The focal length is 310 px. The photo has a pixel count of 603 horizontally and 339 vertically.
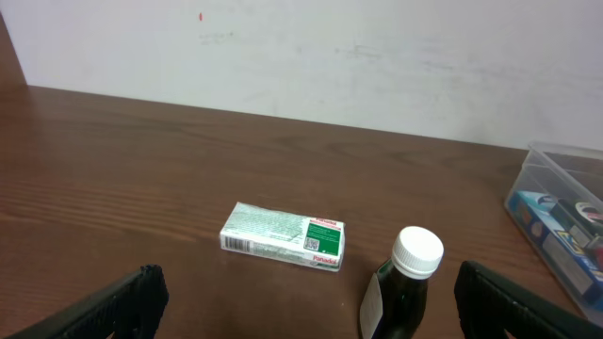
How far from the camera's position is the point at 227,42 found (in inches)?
21.75

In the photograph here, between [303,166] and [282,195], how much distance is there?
0.084 meters

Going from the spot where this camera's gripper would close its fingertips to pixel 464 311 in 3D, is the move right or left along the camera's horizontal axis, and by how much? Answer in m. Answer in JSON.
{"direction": "right", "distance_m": 0.049}

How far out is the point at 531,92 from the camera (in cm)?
56.9

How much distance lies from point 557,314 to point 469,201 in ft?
1.403

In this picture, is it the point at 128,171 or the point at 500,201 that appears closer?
the point at 128,171

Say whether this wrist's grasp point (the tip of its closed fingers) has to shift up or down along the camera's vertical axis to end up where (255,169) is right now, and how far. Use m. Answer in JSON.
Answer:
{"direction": "up", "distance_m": 0.034}

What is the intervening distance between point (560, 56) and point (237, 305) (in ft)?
2.154

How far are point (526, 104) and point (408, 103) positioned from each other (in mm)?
224

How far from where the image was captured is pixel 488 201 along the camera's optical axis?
17.83 inches

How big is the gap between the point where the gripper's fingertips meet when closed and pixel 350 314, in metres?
0.202

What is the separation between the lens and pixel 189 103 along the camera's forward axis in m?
0.621

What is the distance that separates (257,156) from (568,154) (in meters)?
0.430

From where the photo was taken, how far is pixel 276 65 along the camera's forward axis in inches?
22.39

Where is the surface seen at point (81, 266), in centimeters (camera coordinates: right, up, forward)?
(-20.5, -8.9, 27.8)

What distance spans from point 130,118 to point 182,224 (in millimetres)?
313

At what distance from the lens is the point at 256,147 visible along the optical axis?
50.8 centimetres

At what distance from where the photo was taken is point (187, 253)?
0.306 metres

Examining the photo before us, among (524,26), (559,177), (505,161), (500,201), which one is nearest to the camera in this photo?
(559,177)

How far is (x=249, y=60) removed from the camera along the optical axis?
1.862 feet

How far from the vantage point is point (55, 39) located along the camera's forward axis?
568mm

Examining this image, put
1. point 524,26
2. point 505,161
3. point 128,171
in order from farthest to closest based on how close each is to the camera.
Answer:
point 505,161 → point 524,26 → point 128,171

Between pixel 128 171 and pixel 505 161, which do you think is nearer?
pixel 128 171

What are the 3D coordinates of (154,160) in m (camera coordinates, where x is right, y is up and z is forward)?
(-0.216, 0.014, 0.441)

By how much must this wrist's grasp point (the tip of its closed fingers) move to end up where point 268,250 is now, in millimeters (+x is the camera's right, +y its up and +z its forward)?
(-34, -45, 208)

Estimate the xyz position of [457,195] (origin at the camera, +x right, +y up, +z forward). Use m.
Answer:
(0.229, -0.038, 0.456)

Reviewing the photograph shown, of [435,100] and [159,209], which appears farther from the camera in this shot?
[435,100]
